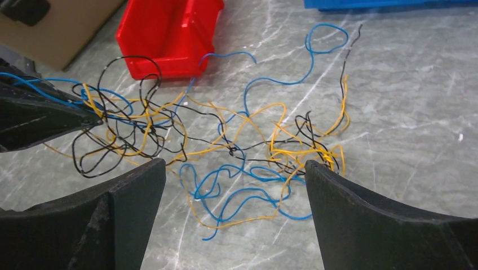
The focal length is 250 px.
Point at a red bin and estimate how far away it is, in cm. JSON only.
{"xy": [164, 33], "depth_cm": 42.7}
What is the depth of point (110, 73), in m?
0.445
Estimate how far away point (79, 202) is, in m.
0.080
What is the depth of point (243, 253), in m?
0.268
